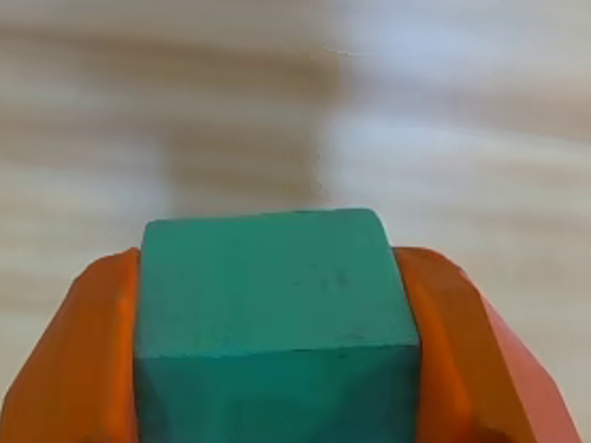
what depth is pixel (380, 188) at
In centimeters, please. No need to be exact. about 19 centimeters
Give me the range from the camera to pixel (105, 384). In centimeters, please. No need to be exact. about 10 centimeters
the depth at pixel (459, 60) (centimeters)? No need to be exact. about 17 centimeters
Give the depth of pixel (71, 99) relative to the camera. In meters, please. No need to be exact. about 0.17 meters
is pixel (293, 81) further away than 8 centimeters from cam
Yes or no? yes
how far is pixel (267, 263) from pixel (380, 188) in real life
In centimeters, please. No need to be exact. about 6 centimeters
